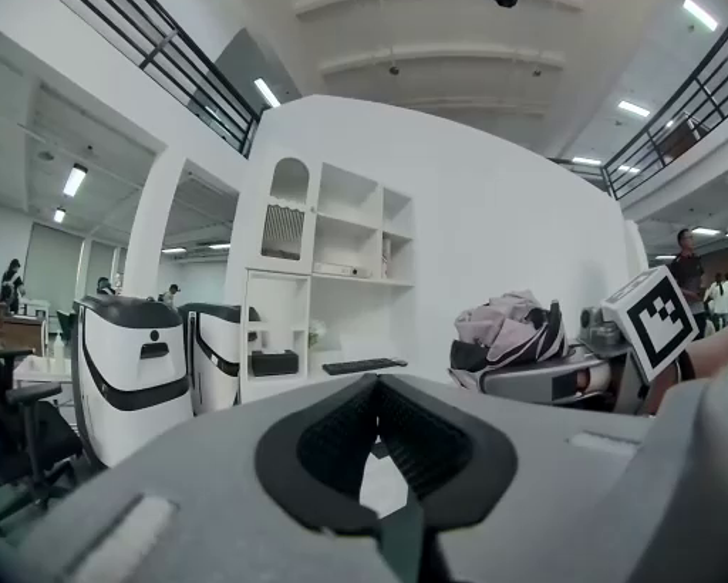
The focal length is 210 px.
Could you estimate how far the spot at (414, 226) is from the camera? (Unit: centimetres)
about 143.4 centimetres
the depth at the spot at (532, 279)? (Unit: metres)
about 1.256 metres
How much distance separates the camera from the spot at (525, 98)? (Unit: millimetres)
about 2758 millimetres
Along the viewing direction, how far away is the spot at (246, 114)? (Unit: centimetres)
about 218.0 centimetres
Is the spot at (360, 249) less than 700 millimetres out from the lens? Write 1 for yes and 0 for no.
0
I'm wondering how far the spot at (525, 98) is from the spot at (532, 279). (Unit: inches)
about 186.5 inches
